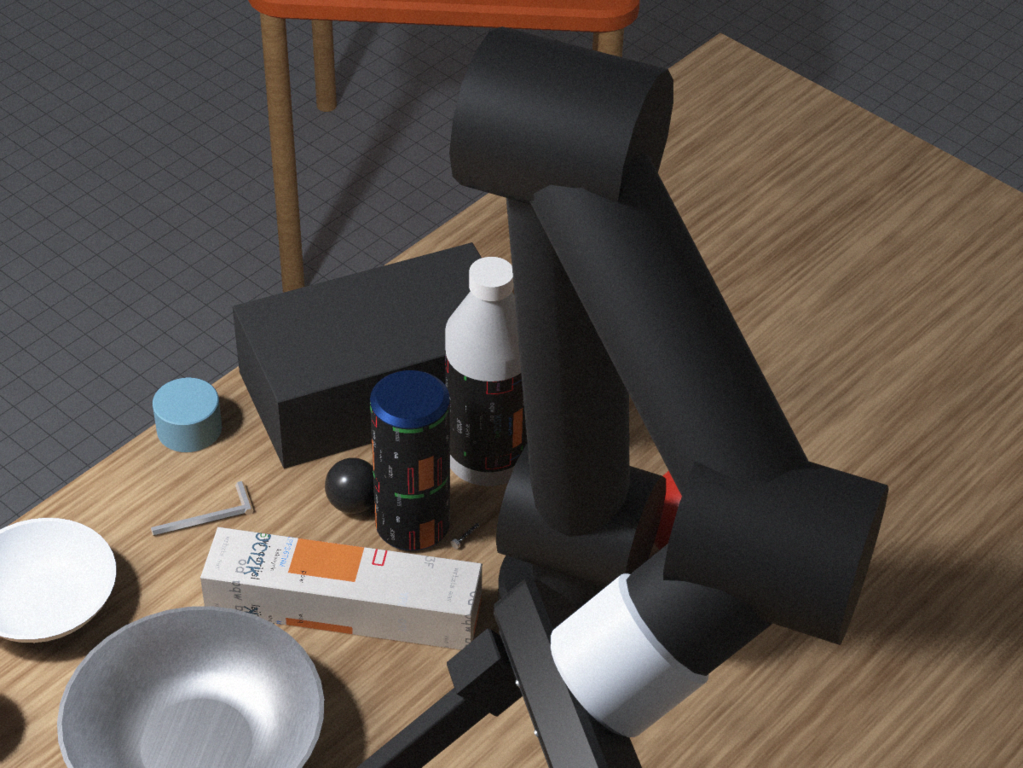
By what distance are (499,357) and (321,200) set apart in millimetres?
1373

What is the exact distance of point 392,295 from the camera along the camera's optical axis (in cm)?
152.0

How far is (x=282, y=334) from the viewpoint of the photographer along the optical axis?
149.0 centimetres

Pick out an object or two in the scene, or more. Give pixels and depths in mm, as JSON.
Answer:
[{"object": "box", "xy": [344, 588], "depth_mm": 1367}, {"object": "bolt", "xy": [457, 542], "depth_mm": 1440}]

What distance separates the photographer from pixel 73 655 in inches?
54.06

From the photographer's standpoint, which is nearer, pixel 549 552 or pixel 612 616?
pixel 612 616

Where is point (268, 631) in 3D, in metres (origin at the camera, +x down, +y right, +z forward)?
(0.162, -0.159, 1.344)

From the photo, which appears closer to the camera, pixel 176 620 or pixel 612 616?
pixel 612 616

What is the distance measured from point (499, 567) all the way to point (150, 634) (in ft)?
0.810

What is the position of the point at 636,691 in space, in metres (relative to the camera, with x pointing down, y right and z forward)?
(0.149, 0.060, 0.993)

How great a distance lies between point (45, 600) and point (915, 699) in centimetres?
59.0

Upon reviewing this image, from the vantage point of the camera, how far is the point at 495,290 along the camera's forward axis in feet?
4.494

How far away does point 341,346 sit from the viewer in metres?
1.482

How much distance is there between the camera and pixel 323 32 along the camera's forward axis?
9.066 feet

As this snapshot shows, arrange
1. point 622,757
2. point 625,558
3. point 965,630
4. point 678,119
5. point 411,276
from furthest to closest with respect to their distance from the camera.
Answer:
point 678,119 → point 411,276 → point 965,630 → point 625,558 → point 622,757

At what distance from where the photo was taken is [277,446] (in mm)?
1492

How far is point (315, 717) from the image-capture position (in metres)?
1.298

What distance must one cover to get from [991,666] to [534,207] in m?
0.555
